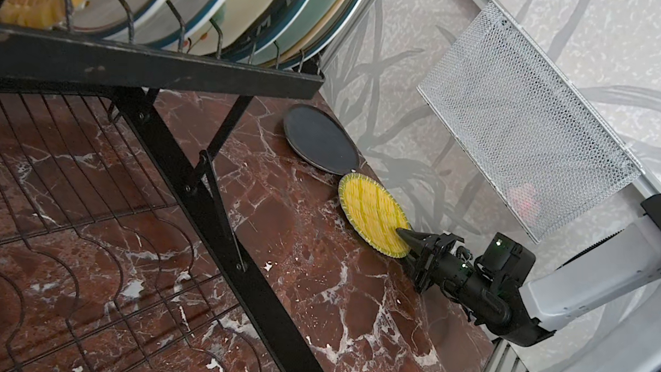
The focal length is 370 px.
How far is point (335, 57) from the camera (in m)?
0.901
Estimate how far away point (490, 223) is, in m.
0.766
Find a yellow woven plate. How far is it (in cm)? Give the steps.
Pixel: (374, 212)
Opposite edges: (344, 176), (406, 254)
Span in the image = sqrt((406 - 344)^2 + (254 - 176)^2) = 100 px
Physical span ≈ 17.7 cm
Distance from the camera = focal length * physical span / span in the image = 370 * 17.7 / 100 = 65.5 cm
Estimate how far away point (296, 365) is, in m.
0.365
